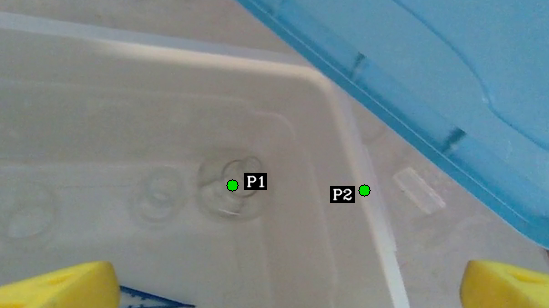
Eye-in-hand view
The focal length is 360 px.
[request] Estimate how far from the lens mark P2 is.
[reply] ~271 millimeters
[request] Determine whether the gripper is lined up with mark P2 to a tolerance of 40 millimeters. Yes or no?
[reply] no
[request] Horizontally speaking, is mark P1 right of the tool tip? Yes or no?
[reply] no
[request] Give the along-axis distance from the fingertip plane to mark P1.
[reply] ~231 millimeters
